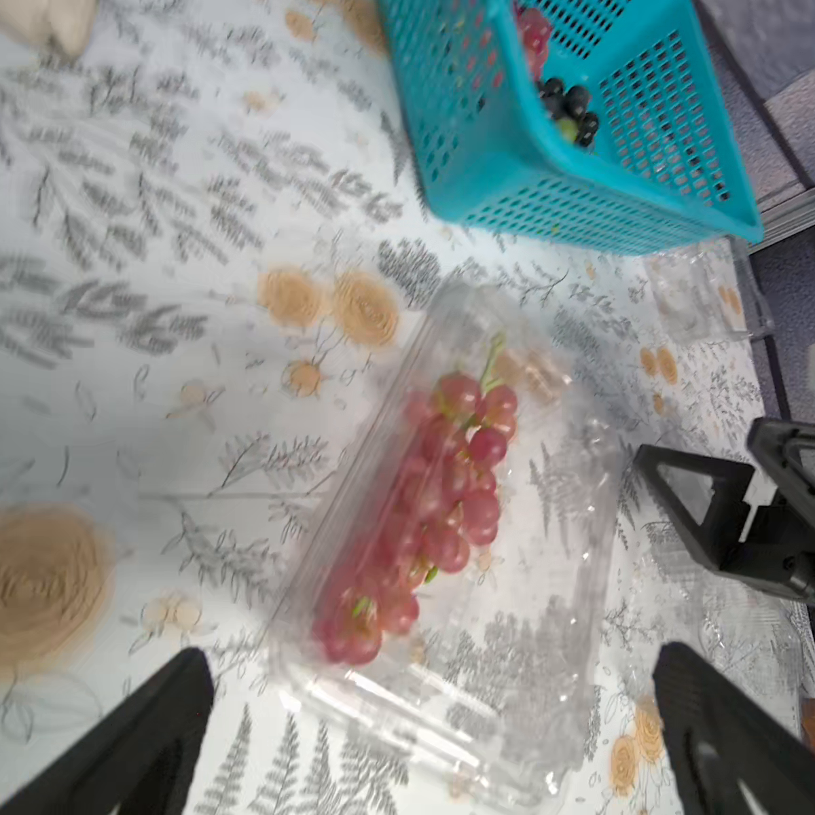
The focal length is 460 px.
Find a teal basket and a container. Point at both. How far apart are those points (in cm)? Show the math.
Teal basket: at (495, 123), depth ≈ 22.1 cm
Container: at (472, 694), depth ≈ 23.4 cm
Gap in the image plane ≈ 26.6 cm
Depth gap = 23.4 − 22.1 = 1.3 cm
Total distance = √(gap in the image plane² + depth gap²) = √(26.6² + 1.3²) = 26.6 cm
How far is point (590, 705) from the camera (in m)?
0.285
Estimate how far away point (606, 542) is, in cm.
33.6
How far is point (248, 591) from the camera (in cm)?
18.0
